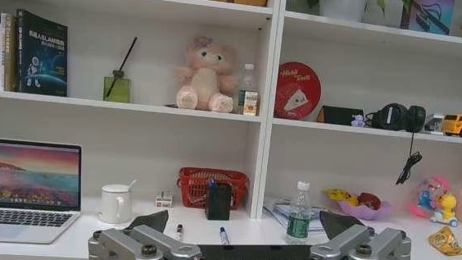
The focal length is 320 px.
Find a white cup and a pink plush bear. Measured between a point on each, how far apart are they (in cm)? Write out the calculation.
White cup: at (116, 206), depth ≈ 91.0 cm
Pink plush bear: at (208, 79), depth ≈ 114.2 cm
Gap in the image plane ≈ 47.6 cm
Depth gap = 114.2 - 91.0 = 23.2 cm
Straight-line distance = √(gap in the image plane² + depth gap²) = √(47.6² + 23.2²) = 53.0 cm
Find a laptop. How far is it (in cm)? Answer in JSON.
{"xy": [25, 182], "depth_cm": 91.6}
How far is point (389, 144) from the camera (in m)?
1.36
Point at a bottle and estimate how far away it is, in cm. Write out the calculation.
Location: (301, 206)
Edge pixels: (290, 211), (309, 214)
Apparent span = √((309 - 290)² + (214 - 211)²) = 19 px
Actual span ≈ 5.5 cm
Depth = focal length × actual span / apparent span = 320 × 5.5 / 19 = 92.6 cm
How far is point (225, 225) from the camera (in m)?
0.99
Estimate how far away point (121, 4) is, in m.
1.06
